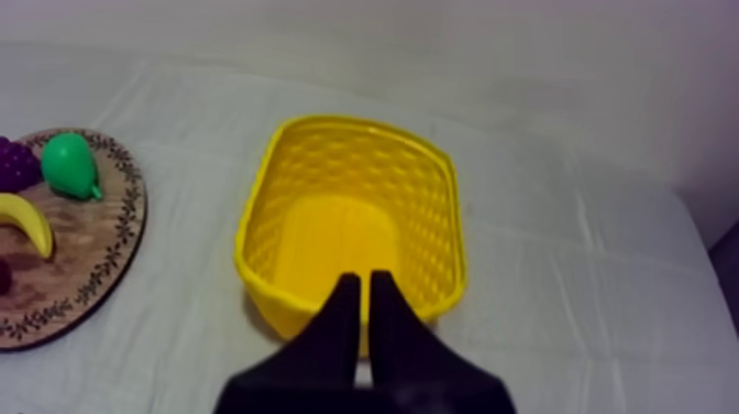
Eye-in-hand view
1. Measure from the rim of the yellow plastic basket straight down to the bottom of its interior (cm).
10.4
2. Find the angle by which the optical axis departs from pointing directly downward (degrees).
42
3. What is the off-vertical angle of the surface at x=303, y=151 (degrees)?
6
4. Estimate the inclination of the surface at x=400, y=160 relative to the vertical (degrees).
9
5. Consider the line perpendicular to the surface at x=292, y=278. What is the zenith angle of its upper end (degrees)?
2
